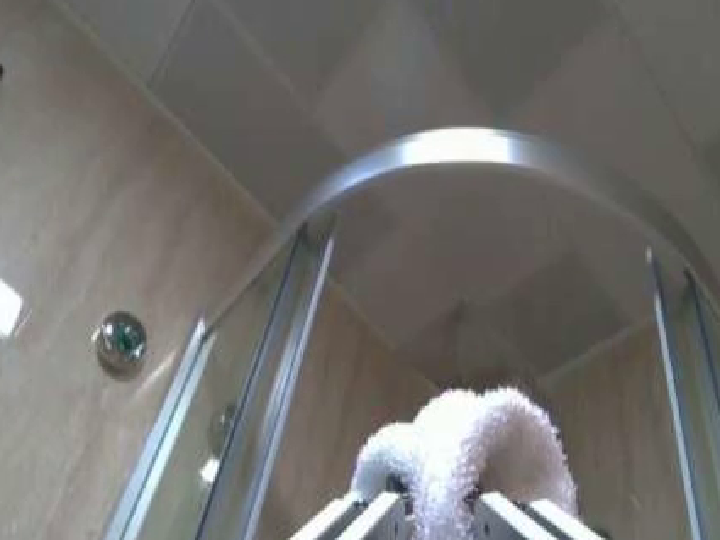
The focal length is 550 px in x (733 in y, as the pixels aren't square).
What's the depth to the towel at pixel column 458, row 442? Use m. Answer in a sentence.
The towel at pixel column 458, row 442 sits about 0.18 m away.

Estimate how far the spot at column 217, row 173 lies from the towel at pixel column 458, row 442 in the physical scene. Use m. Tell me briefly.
Best guess: 1.36 m.

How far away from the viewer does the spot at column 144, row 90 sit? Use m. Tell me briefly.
About 1.39 m from the camera.

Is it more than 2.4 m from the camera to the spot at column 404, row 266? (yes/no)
No.

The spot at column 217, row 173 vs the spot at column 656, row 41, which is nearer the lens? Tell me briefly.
Should be the spot at column 656, row 41.

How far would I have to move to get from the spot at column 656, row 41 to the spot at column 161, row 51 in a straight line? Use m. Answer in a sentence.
They're about 1.07 m apart.

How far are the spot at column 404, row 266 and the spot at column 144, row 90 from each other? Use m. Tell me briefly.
Around 0.71 m.

